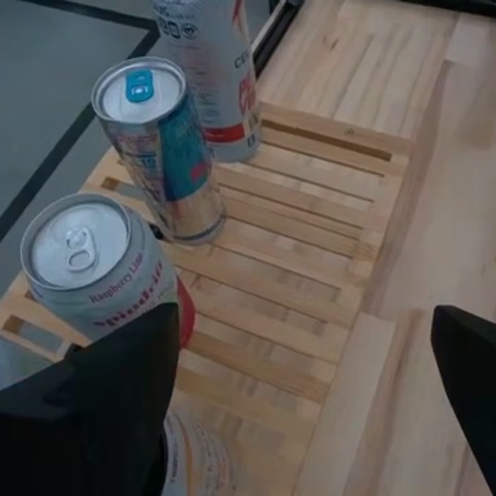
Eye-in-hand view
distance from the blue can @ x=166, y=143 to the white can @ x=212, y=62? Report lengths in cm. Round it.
Around 7 cm

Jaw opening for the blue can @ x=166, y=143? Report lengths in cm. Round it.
Around 5 cm

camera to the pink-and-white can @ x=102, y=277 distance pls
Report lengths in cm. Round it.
Around 20 cm

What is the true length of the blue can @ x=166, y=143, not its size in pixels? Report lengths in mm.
Around 128 mm

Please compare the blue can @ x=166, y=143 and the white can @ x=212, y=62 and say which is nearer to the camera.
The blue can

